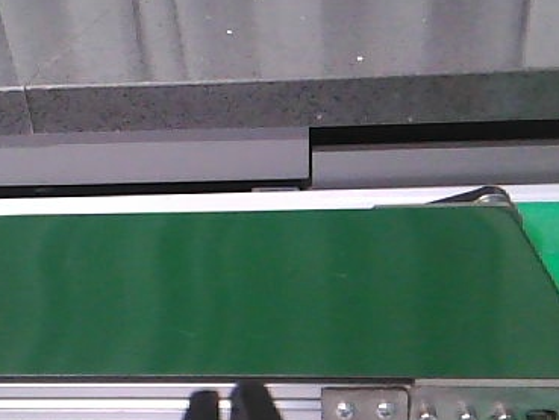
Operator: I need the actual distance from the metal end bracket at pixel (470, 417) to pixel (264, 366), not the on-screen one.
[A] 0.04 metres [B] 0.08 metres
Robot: [B]
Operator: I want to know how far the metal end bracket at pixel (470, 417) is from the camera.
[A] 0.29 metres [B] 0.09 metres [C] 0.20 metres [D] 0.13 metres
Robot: [A]
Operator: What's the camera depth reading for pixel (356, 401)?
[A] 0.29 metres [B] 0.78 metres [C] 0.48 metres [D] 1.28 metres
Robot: [A]
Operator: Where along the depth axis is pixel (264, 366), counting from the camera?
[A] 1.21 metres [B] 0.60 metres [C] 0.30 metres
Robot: [C]
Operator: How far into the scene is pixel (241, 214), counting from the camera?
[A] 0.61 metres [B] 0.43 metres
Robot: [B]
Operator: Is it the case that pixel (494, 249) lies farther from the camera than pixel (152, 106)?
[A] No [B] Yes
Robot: [A]
